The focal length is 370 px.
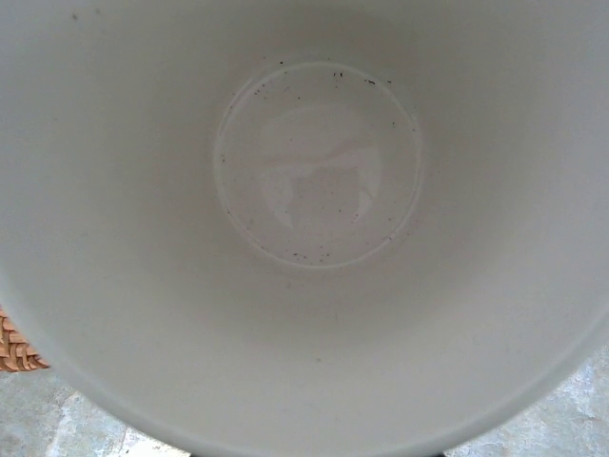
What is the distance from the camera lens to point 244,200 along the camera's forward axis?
136mm

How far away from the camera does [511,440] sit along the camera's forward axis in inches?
5.74

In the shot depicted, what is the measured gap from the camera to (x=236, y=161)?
0.136m

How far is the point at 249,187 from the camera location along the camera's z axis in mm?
136

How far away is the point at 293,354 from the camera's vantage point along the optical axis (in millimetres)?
85

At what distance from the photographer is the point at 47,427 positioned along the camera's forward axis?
0.492 feet

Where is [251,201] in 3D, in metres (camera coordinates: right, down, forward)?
(-0.021, -0.010, 0.136)

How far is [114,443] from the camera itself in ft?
0.492

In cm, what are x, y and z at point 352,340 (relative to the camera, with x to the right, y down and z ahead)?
(1.1, 2.7, 9.0)

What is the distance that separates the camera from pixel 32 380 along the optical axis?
148mm

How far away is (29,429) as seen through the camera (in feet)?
0.493

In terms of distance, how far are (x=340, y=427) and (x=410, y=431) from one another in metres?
0.011

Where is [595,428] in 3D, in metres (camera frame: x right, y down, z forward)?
(0.112, 0.078, 0.144)
